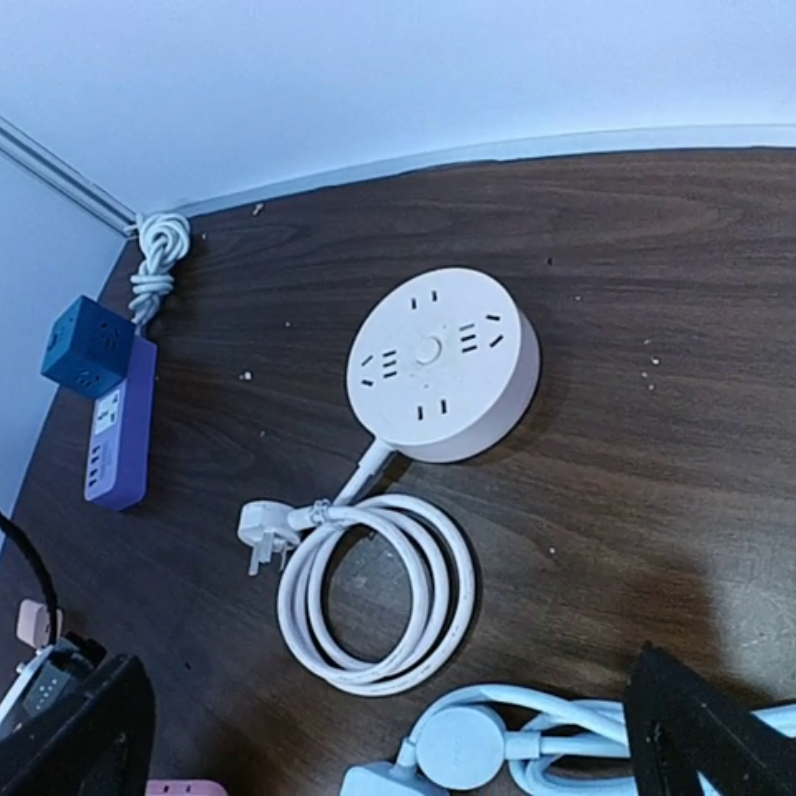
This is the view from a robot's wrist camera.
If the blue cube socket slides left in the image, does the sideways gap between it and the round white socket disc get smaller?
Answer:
no
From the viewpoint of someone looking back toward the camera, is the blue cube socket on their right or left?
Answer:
right
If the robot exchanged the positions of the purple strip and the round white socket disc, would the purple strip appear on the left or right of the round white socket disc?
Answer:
right
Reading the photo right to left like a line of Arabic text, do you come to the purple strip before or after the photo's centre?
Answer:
after
